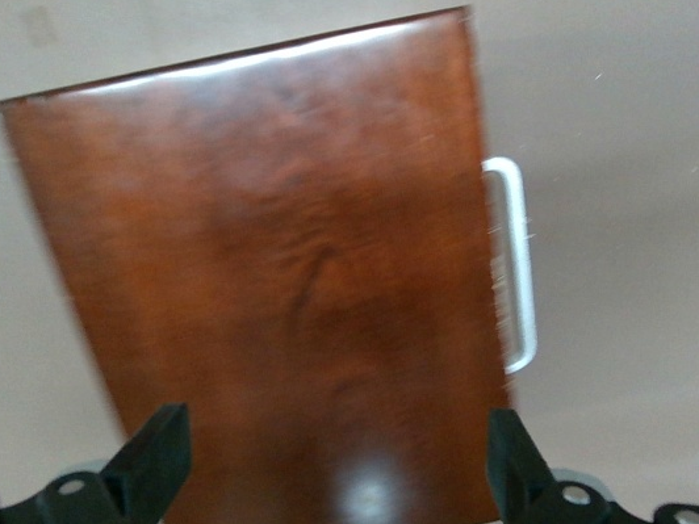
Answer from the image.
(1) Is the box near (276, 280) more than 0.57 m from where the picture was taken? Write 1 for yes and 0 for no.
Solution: 0
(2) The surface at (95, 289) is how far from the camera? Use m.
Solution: 0.299 m.
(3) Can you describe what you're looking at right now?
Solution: I see a large, glossy reddish-brown surface that looks like wood, tilted in view against a plain greyish background, with a pale metallic handle on its right side. My two dark gripper fingers show at the bottom corners. The picture is a little blurry, and light is reflecting off the shiny surface.
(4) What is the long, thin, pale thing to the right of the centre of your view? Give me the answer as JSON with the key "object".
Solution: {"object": "handle"}
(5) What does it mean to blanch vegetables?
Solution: Boil them briefly, then cool them in ice water.
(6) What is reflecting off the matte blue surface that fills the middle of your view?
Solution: The surface is glossy reddish-brown rather than matte blue, and it's reflecting light.
